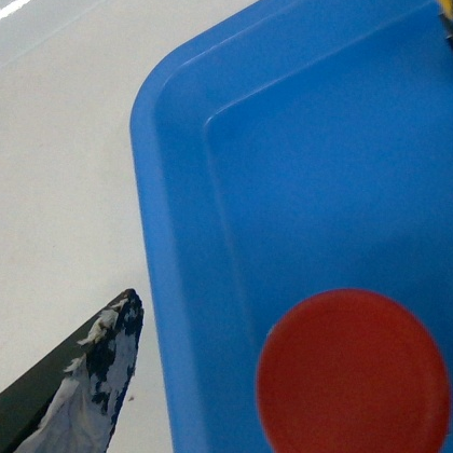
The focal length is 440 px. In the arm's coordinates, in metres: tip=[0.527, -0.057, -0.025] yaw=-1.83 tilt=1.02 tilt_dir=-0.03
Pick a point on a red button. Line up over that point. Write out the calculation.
Red button: pixel (355, 371)
Spot straight below the gripper: (320, 303)
Error right in the picture ≈ 0.009 m
Error up in the picture ≈ -0.016 m
Picture right, in the arm's axes = (cos(yaw), sin(yaw)) = (cos(-1.83), sin(-1.83)) = (-0.256, -0.967)
Picture up, in the arm's axes = (-sin(yaw), cos(yaw)) = (0.967, -0.256)
Move = error right × picture right + error up × picture up = 0.009 × (-0.256, -0.967) + (-0.016) × (0.967, -0.256) = (-0.018, -0.005) m
Goal = tip + move = (0.527, -0.057) + (-0.018, -0.005) = (0.509, -0.062) m
Length of the move = √((-0.018)² + (-0.005)²) = 0.019 m
Lined up already (within 0.02 m)? 0.019 < 0.02, so yes
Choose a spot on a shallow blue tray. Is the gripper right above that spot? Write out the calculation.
Shallow blue tray: pixel (151, 205)
Spot straight below the gripper: (320, 303)
Error right in the picture ≈ -0.075 m
Error up in the picture ≈ 0.053 m
Picture right, in the arm's axes = (cos(yaw), sin(yaw)) = (cos(-1.83), sin(-1.83)) = (-0.256, -0.967)
Picture up, in the arm's axes = (-sin(yaw), cos(yaw)) = (0.967, -0.256)
Move = error right × picture right + error up × picture up = -0.075 × (-0.256, -0.967) + 0.053 × (0.967, -0.256) = (0.070, 0.059) m
Goal = tip + move = (0.527, -0.057) + (0.070, 0.059) = (0.597, 0.002) m
Length of the move = √(0.070² + 0.059²) = 0.092 m
Lined up (within 0.02 m)? 0.092 ≥ 0.02, so no
